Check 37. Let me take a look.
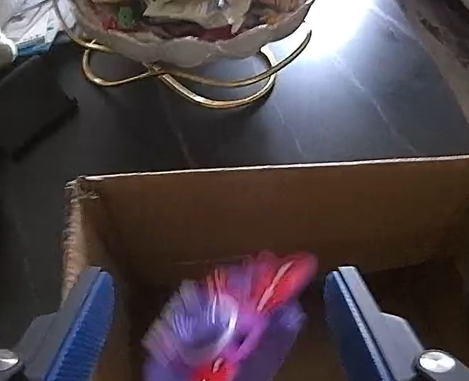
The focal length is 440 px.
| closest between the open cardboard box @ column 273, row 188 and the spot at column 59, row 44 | The open cardboard box @ column 273, row 188 |
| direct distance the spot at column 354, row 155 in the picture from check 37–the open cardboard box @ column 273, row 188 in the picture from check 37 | 23 centimetres |
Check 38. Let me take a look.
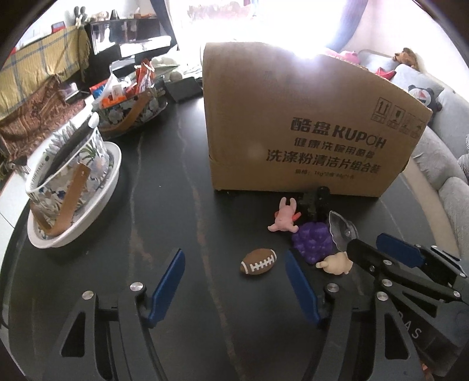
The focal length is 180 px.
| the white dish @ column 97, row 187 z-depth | 19 centimetres |
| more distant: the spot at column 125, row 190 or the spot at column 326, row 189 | The spot at column 125, row 190 |
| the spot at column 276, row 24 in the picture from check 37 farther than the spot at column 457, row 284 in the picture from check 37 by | 13 centimetres |
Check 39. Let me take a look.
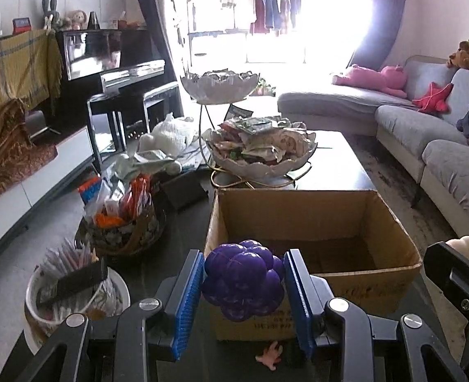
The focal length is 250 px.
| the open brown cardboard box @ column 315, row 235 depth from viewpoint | 35 centimetres |
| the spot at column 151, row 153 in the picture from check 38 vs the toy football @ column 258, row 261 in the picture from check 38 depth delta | 12 centimetres |
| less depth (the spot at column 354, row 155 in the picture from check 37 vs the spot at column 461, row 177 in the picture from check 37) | The spot at column 461, row 177 in the picture from check 37 |
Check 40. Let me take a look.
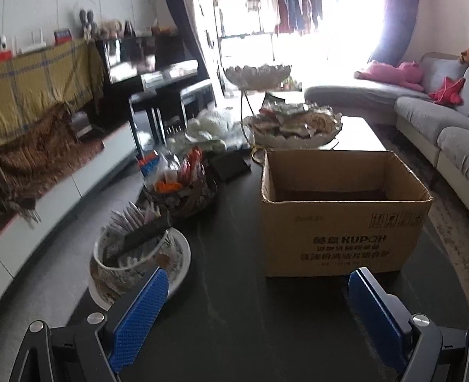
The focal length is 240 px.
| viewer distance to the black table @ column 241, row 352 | 26 centimetres |
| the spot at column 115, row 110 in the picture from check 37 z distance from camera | 45 centimetres |
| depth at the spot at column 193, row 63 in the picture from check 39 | 365 centimetres |
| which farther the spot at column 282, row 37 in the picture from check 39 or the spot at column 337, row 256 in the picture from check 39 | The spot at column 282, row 37 in the picture from check 39 |
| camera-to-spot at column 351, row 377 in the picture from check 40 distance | 20 centimetres |
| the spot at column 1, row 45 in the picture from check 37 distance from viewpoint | 42 centimetres |
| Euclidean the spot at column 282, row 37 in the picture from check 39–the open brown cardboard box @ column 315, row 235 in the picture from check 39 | 355 centimetres |
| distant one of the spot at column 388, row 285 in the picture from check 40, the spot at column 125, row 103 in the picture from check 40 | The spot at column 125, row 103 in the picture from check 40 |
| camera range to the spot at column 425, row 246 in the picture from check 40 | 34 centimetres |
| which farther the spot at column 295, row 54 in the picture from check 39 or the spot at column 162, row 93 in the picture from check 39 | The spot at column 295, row 54 in the picture from check 39 |
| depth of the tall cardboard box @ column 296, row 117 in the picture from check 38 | 12 centimetres |
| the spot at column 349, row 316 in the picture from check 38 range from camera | 5 centimetres |
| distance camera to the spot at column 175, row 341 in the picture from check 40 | 29 centimetres |
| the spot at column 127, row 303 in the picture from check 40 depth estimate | 8 centimetres |
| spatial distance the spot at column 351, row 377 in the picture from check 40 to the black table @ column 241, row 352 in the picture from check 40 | 15 centimetres |
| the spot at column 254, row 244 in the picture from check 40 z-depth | 43 centimetres |
